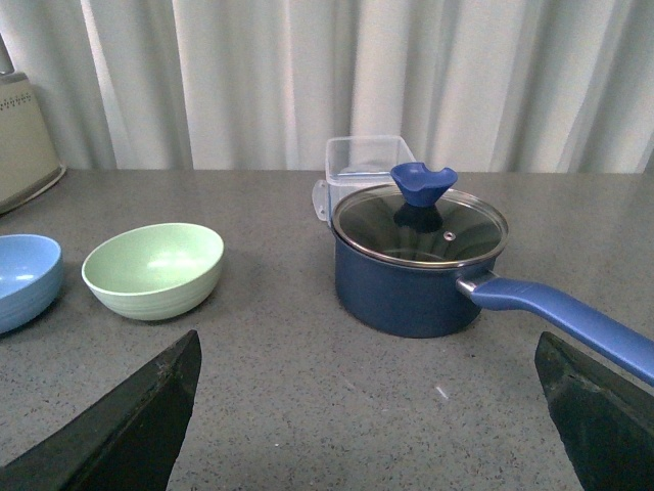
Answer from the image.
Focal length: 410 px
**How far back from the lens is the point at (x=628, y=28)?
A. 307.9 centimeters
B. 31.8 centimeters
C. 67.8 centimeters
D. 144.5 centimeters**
C

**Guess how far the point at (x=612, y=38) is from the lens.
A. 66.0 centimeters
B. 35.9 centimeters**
A

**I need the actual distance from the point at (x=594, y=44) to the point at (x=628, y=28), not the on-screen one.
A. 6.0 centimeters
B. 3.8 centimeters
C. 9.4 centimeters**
C

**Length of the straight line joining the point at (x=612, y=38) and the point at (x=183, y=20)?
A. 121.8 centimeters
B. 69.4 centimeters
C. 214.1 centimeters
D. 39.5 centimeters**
B

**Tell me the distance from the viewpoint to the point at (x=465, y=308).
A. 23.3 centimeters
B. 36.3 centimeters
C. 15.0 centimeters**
B

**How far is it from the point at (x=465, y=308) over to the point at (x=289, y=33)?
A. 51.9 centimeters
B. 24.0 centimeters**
A

